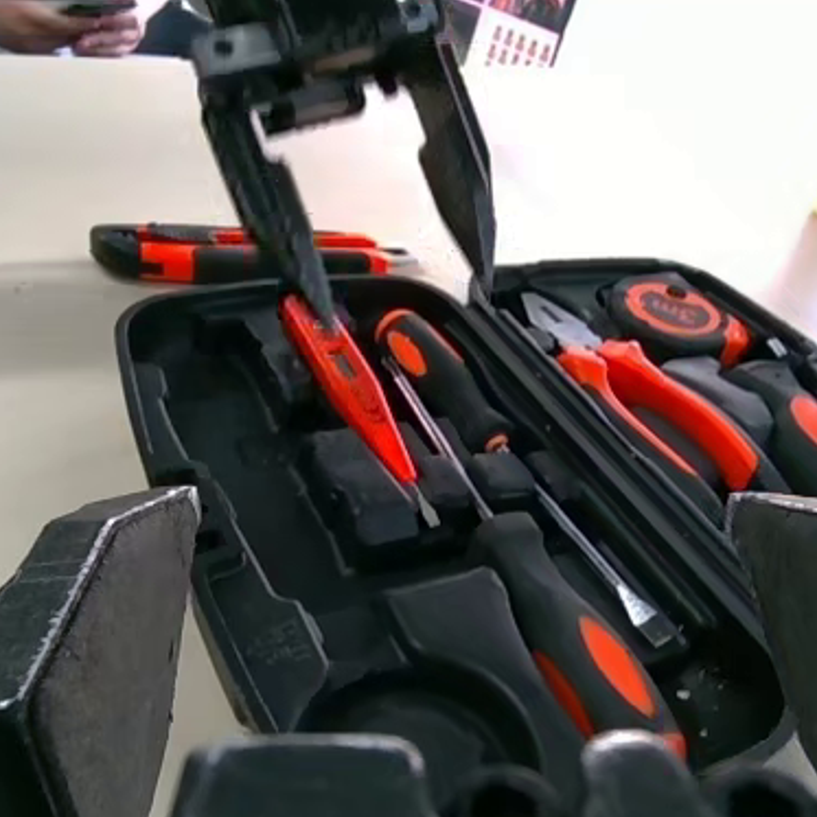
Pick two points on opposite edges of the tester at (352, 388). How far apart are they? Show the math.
True size ~ 1.9 cm
Endpoints: (328, 404), (375, 375)
Size in the image = sqrt((375 - 328)**2 + (404 - 375)**2) = 55 px
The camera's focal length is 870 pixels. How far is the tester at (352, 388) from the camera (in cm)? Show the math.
Depth = focal length * true size / size in the image = 870 * 1.9 / 55 = 30.1 cm
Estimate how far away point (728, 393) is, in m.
0.336
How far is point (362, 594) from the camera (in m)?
0.257
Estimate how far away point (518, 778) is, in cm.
5.2
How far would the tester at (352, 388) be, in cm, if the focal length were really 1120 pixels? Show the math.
Depth = focal length * true size / size in the image = 1120 * 1.9 / 55 = 38.7 cm
